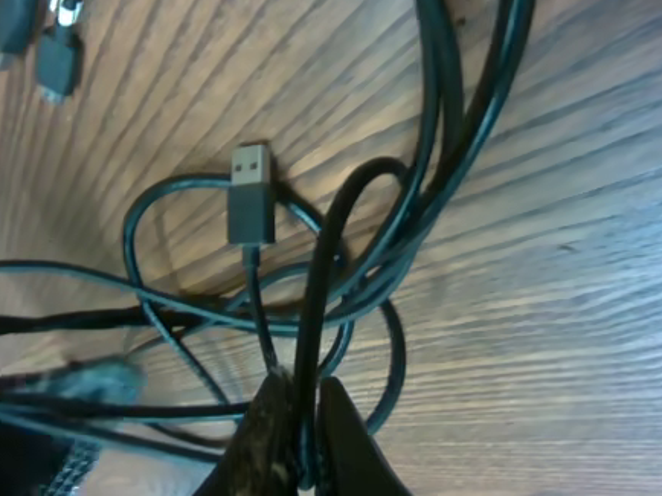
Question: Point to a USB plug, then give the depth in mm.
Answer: [253, 194], 151 mm

